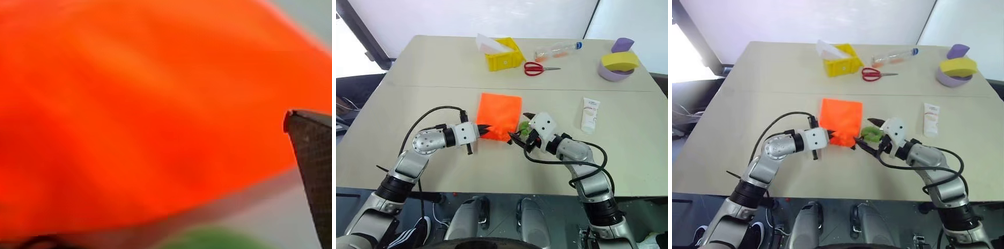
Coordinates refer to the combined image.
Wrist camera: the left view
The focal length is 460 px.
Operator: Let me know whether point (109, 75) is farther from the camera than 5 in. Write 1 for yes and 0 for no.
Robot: 1
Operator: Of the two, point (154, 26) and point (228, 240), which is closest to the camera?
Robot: Point (228, 240).
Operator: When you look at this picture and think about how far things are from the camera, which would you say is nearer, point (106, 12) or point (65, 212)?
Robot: Point (65, 212).
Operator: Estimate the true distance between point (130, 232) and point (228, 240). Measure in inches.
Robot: 1.3 in.
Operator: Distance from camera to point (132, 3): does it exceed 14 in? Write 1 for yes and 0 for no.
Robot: 0
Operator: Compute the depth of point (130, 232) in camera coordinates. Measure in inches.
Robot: 6.3 in.
